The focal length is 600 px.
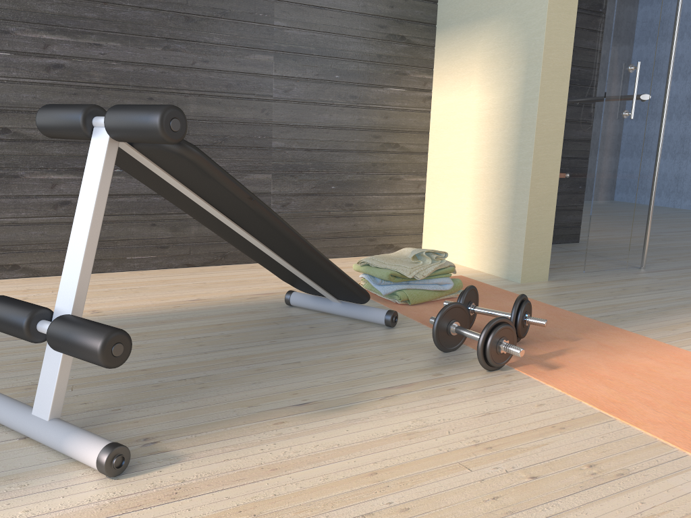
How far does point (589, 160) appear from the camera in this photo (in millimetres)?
3919

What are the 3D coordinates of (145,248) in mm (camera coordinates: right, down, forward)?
(-1014, -53, 3032)

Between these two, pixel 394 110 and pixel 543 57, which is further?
pixel 394 110

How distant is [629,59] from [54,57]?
2881 mm

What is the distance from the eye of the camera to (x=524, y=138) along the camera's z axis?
302cm

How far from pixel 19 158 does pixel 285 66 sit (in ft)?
4.52

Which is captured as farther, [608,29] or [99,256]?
[608,29]

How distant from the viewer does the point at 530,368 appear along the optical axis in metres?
1.90

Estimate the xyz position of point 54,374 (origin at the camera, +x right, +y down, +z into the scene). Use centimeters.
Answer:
(-64, 25, 131)

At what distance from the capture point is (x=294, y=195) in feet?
11.1

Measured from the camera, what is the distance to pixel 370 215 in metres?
3.63

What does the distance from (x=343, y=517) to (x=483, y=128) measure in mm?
2588

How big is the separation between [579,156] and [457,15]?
1.29m

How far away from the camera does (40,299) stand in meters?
2.46

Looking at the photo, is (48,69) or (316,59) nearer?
(48,69)

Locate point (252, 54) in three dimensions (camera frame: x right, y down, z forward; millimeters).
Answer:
(-481, -1059, 3103)

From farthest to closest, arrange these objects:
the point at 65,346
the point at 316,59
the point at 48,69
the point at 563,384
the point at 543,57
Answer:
1. the point at 316,59
2. the point at 543,57
3. the point at 48,69
4. the point at 563,384
5. the point at 65,346

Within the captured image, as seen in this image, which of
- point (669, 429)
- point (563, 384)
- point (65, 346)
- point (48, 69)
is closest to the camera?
point (65, 346)

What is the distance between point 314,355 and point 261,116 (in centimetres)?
168

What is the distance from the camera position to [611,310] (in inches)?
104

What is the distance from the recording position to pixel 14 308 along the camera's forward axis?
1339 mm

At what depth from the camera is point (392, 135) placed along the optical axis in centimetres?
359

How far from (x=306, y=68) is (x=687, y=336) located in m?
2.25
